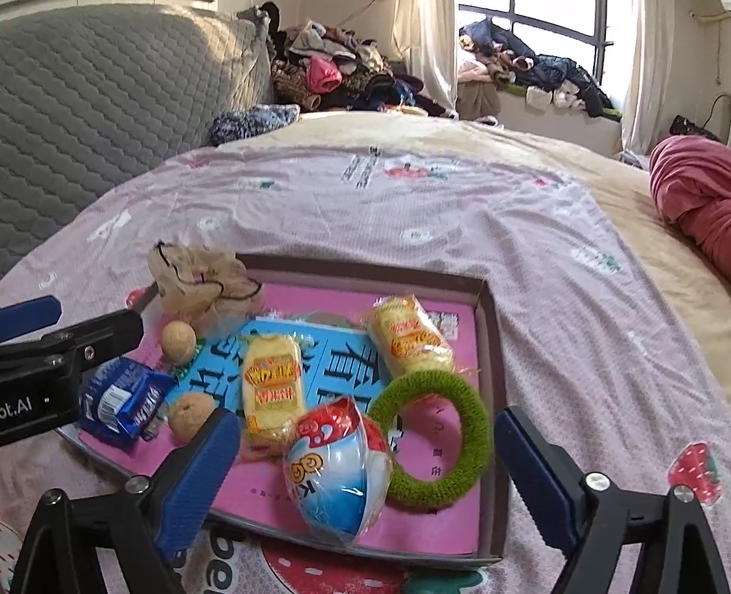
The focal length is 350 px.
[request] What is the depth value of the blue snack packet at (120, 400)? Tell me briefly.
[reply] Depth: 18.3 centimeters.
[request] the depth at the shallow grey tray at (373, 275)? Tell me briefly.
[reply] 30.6 centimeters from the camera.
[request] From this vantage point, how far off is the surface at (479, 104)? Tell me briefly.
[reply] That's 209.4 centimeters.
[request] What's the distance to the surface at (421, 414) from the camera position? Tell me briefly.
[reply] 21.3 centimeters or so.
